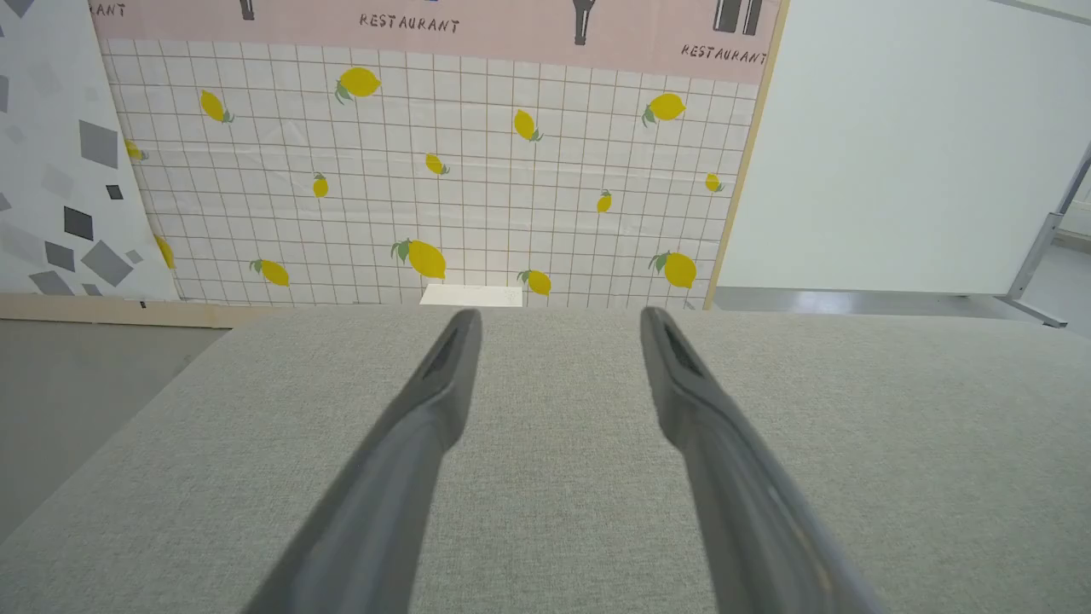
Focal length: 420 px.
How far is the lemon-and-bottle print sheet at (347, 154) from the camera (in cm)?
85.6
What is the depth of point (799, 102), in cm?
99.3
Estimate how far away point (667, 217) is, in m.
0.93
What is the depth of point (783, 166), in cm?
106.5
